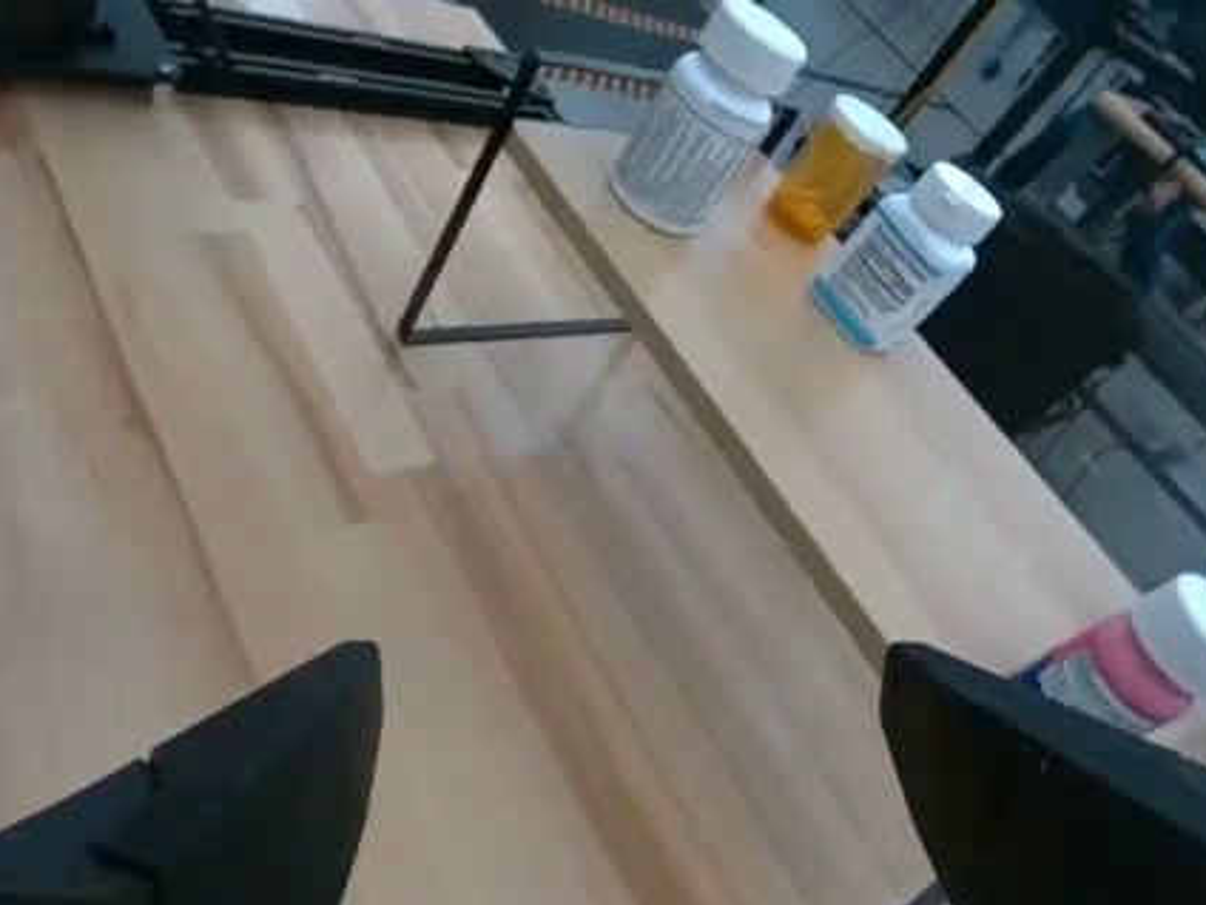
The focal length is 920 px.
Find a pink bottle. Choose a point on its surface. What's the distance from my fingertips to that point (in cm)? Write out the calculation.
Where the fingertips would meet: pixel (644, 674), depth ~ 10.9 cm
Pink bottle: pixel (1173, 653), depth ~ 28.7 cm
Ahead = object depth - fingertip depth = 28.7 - 10.9 = 17.8 cm
Right of the fingertips ~ 18.4 cm
Down from the fingertips ~ 2.4 cm
Total distance = sqrt(ahead**2 + right**2 + down**2) = sqrt(17.8**2 + 18.4**2 + 2.4**2) = 25.7 cm
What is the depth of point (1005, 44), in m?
3.363
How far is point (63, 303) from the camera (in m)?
0.441
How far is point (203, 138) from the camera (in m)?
0.566
